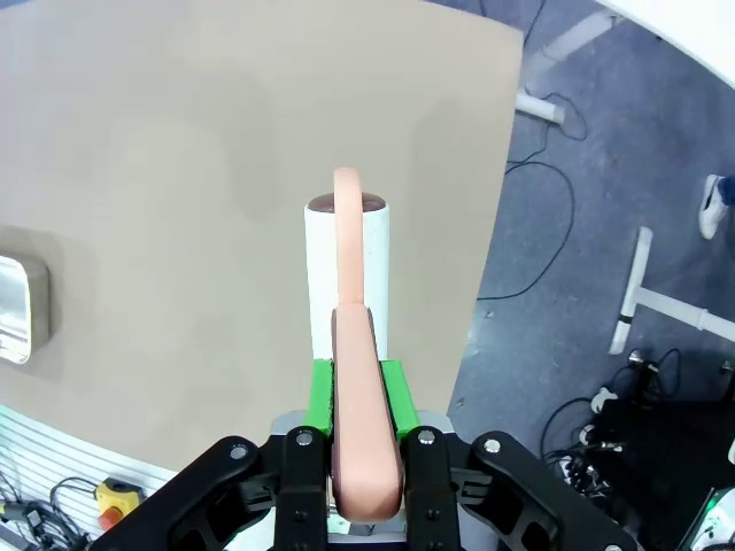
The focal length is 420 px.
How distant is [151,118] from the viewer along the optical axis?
1.296 feet

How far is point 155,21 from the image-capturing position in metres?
0.37

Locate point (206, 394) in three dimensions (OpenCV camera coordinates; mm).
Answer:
(-189, 129, 449)

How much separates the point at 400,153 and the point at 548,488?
37.4cm

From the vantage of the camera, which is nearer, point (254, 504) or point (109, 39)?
point (254, 504)

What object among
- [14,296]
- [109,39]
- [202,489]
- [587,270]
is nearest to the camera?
[202,489]

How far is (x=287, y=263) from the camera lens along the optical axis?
1.409ft

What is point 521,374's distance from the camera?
4.710 ft

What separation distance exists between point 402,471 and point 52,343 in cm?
53.0

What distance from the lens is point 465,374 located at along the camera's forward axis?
1.42 metres

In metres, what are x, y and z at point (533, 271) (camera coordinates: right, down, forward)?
(0.571, -0.040, 1.373)

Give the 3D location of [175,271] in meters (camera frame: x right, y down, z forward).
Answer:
(-0.212, -0.013, 0.424)

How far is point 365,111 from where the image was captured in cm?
40.7

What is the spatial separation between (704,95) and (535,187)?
105.2 centimetres

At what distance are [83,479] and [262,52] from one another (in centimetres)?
81.2

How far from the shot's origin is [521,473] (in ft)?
0.32

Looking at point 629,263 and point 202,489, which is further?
point 629,263

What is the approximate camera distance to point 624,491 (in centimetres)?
102.4

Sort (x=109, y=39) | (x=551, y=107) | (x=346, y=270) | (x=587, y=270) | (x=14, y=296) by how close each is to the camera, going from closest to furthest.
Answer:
(x=346, y=270) → (x=109, y=39) → (x=14, y=296) → (x=551, y=107) → (x=587, y=270)

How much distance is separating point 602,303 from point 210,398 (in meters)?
1.44

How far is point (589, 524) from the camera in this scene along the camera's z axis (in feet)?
0.26

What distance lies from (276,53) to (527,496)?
445mm

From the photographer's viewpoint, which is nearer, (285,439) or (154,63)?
(285,439)
